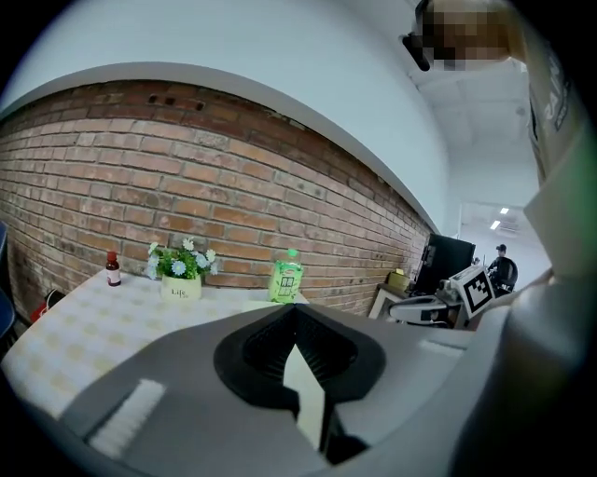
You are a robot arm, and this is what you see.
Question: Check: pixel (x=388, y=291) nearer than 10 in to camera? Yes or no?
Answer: no

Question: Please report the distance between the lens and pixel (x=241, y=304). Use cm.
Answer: 41.9 cm

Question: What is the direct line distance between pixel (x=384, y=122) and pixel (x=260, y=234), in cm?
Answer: 83.6 cm

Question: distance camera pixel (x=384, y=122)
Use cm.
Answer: 54.2 cm

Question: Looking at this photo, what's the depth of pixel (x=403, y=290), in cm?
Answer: 91.2 cm

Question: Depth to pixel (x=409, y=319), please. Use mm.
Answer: 176 mm

